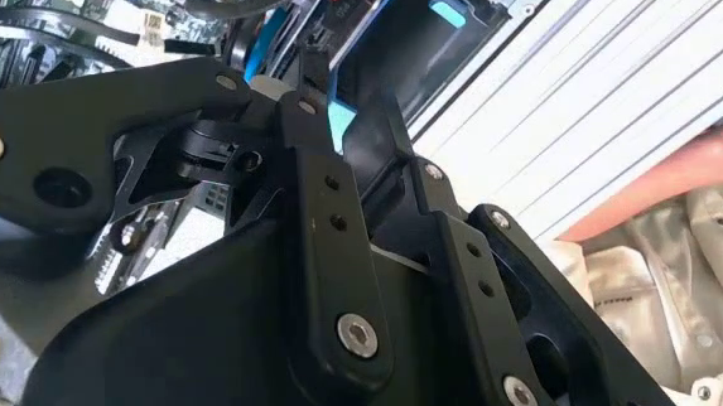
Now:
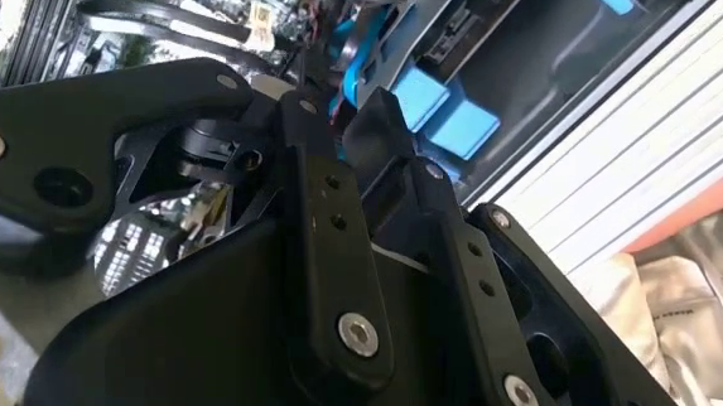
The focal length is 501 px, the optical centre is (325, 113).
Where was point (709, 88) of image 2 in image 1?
[624, 88]
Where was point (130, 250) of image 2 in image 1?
hidden
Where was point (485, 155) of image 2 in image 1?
hidden
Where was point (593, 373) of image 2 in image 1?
on the gripper
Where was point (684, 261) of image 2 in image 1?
[630, 251]
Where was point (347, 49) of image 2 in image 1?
[237, 52]
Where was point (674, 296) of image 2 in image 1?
[617, 284]
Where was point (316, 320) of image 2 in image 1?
on the gripper
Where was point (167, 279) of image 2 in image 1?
on the gripper
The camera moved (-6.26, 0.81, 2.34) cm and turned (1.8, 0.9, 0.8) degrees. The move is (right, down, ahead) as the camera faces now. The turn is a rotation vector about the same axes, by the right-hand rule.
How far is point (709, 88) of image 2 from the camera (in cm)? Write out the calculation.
Match in image 1: (624, 88)
Lens distortion: small
Without the rotation = (624, 88) rotated by (-1.8, -0.9, -0.8) degrees = (613, 100)
Shift in x = 613 - 709 = -96 px
Pixels from centre = 613 - 325 = 288 px
Depth = (focal length * move right - pixels from centre * move ahead) / shift = (501 * (-6.26) - 288 * 2.34) / (-96) = (-3136.26 - 673.92) / (-96) = -3810.18 / (-96) = 39.7 cm
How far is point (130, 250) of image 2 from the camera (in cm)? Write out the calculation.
Match in image 1: hidden, so can't triangulate
Depth by eye: about 42.8 cm
